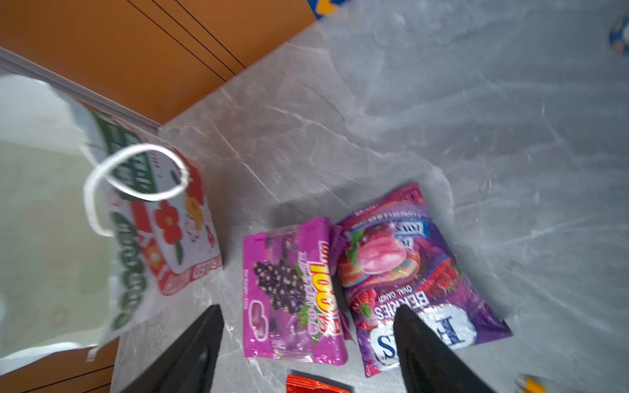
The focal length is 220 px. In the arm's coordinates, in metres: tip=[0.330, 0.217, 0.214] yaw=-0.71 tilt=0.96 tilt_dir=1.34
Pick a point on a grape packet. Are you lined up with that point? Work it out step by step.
Grape packet: pixel (292, 292)
Spot straight below the gripper: (391, 292)
Gap right in the image: about -0.093 m
Gap up in the image: about -0.001 m
Image right, in the arm's axes = (cos(yaw), sin(yaw)) = (cos(-0.71), sin(-0.71)) = (0.758, -0.652)
Image up, in the arm's axes = (-sin(yaw), cos(yaw)) = (0.652, 0.758)
Move = gap right * image right + gap up * image up = -0.093 * (0.758, -0.652) + (-0.001) * (0.652, 0.758) = (-0.071, 0.060) m
Target = tip + move = (0.330, 0.217) + (-0.071, 0.060) = (0.259, 0.277) m
Length of the move = sqrt((-0.071)^2 + 0.060^2) = 0.093 m
Lined up (within 0.02 m)? 0.093 >= 0.02, so no
